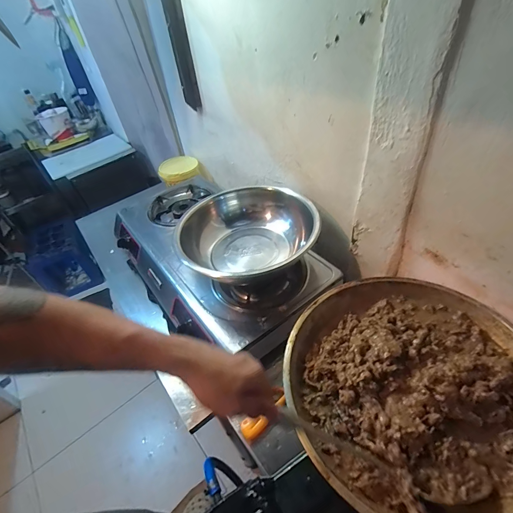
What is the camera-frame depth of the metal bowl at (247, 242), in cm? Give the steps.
Edge pixels: (176, 251), (319, 215)
Real size across the line of sight ≈ 36.2 cm
Size in the image = √((319 − 176)² + (251 − 215)²) = 147 px
Focal length ≈ 300 px
Distance = focal length × real size ÷ size in the image = 300 × 36.2 ÷ 147 = 73.9 cm
